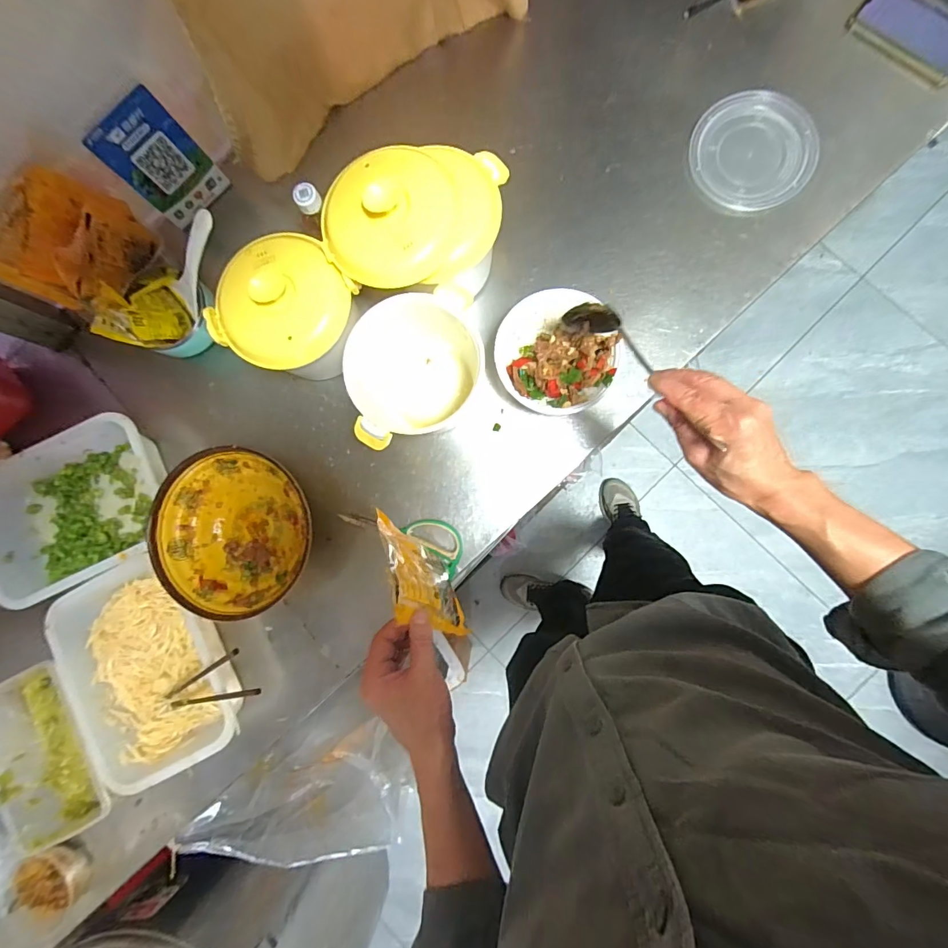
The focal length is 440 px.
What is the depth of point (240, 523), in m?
0.582
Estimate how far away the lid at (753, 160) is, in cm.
63.3
